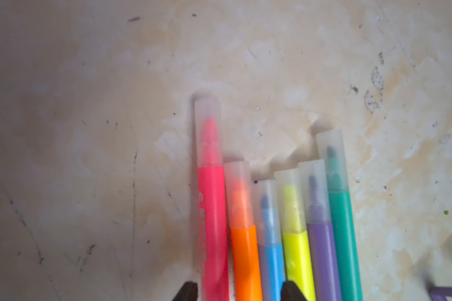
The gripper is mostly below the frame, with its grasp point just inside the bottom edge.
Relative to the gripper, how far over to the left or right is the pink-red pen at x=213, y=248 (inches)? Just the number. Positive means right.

-0.5

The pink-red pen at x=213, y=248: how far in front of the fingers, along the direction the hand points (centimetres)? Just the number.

2.5

